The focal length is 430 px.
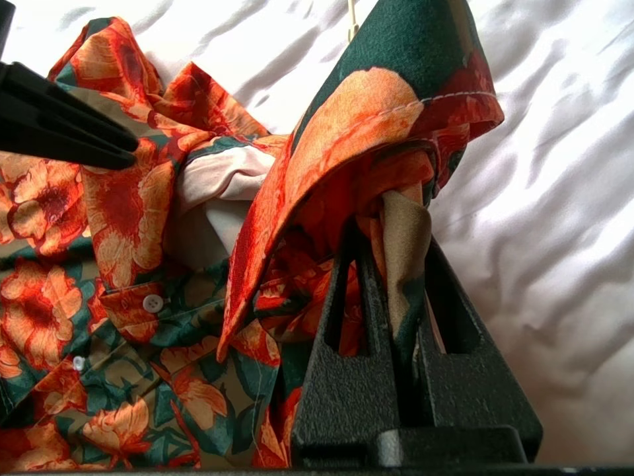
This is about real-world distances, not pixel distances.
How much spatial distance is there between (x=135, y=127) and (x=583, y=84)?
31.8 centimetres

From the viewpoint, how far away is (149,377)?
360 mm

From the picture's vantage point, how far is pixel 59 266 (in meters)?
0.405

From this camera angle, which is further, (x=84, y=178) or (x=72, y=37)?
(x=72, y=37)

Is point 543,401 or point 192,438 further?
point 192,438

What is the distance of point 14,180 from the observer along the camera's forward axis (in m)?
0.427

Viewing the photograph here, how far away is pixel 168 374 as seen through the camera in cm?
34.0

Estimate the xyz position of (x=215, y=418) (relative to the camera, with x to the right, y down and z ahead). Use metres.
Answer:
(-0.074, 0.133, 0.322)

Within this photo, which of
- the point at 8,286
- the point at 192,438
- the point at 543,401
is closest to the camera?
the point at 543,401

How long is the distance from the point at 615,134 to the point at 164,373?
1.232ft

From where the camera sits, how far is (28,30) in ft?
1.477

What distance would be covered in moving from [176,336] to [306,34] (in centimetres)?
26.3

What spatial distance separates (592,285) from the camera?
0.267 m

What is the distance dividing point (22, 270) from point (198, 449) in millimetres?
240

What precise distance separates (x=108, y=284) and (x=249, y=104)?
17.9 cm

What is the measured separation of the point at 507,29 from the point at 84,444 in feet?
1.583

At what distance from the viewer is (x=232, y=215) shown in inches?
11.21

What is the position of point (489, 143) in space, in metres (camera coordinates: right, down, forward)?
(0.126, -0.069, 0.302)

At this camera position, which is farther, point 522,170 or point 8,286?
point 8,286

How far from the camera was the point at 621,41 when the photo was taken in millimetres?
280

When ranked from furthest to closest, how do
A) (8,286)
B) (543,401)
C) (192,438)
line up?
(8,286) → (192,438) → (543,401)

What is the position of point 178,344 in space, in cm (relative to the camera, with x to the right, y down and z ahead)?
(-9.7, 7.5, 30.9)

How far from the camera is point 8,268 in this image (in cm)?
42.5
